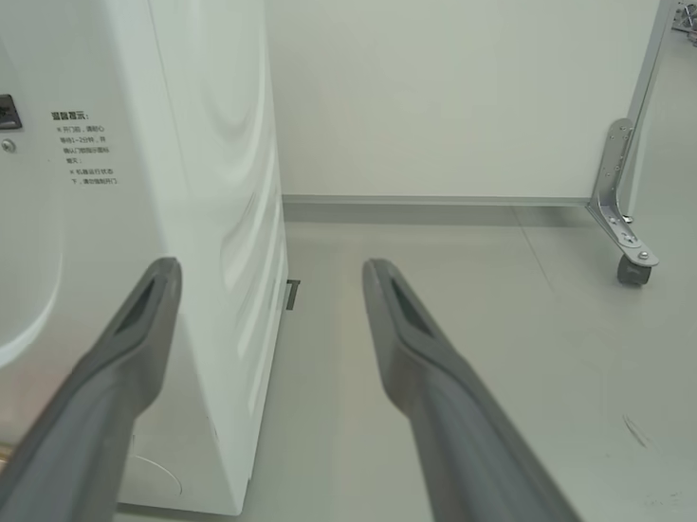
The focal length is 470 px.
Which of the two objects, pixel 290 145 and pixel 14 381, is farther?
pixel 290 145

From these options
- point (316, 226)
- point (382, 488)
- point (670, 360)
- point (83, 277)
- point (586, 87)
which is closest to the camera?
point (83, 277)

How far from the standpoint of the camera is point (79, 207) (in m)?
0.275

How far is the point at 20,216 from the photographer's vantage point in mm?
300

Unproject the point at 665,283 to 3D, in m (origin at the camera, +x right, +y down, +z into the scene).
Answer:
(0.549, 0.040, 0.933)

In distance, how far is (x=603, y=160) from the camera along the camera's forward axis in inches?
38.56

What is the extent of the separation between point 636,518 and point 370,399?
0.327 metres

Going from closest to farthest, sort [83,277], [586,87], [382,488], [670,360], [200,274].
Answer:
[83,277], [200,274], [382,488], [670,360], [586,87]

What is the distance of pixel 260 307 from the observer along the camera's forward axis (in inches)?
24.09

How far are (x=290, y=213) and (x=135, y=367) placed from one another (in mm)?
1063

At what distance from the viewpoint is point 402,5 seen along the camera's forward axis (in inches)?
32.32

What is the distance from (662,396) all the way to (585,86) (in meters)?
0.527

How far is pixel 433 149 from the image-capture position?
3.149 feet

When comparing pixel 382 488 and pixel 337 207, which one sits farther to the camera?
pixel 337 207

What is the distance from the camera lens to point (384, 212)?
1127 mm

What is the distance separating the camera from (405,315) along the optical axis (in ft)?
0.346

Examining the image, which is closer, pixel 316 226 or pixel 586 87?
pixel 586 87

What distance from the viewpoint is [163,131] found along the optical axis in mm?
284

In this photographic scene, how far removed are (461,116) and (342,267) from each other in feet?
1.180

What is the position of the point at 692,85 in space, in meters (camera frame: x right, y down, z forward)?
(1.298, -0.672, 2.025)

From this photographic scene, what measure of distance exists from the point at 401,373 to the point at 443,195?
94.8cm

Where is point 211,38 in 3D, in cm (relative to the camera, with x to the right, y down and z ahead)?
(-11.9, -19.6, 39.1)
